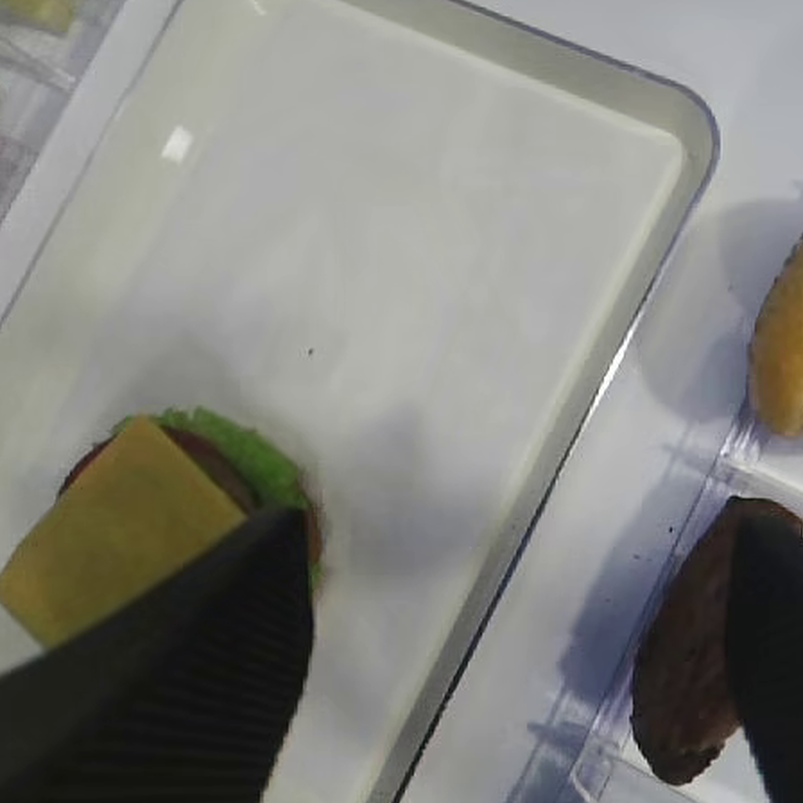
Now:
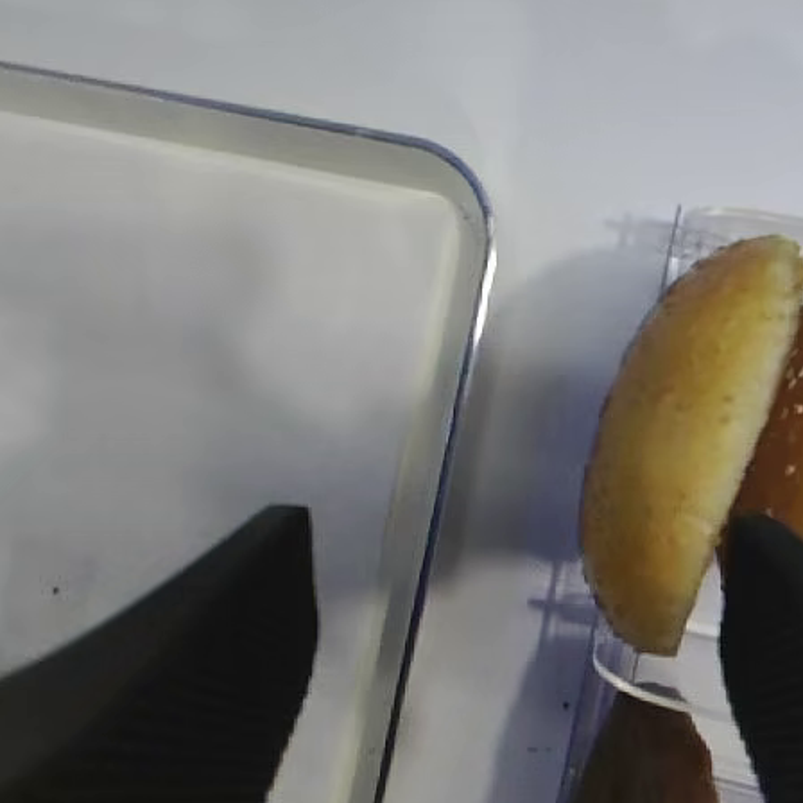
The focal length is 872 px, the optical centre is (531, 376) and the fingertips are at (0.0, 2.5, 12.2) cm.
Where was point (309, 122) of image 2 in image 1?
[604, 57]
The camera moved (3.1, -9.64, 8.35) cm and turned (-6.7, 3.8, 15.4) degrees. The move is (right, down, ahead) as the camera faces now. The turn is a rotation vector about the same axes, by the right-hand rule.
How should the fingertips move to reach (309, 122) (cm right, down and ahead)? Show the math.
In image 1: (604, 57)
Lens distortion: small
Corrected for the turn = (604, 57) rotated by (6.7, -3.8, -15.4) degrees = (443, -64)
Disparity in y = -64 − 122 = -186 px
Pixels from centre = -64 − 376 = -440 px
Depth = (focal length × move down − pixels from centre × move ahead) / disparity = (872 × (-9.64) − (-440) × 8.35) / (-186) = (-8406.08 − (-3674)) / (-186) = -4732.08 / (-186) = 25.4 cm
Right of the camera = (x − centre x) × depth / focal length = (309 − 531) × 25.4 / 872 = -6.5 cm
Down from the camera = (y − centre y) × depth / focal length = (122 − 376) × 25.4 / 872 = -7.4 cm
From the fingertips = (right, down, depth) − fingertips = (-6.5, -7.4, 25.4) − (0.0, 2.5, 12.2) = (-6.5, -9.9, 13.2) cm
Would the fingertips close on that exact spot? no
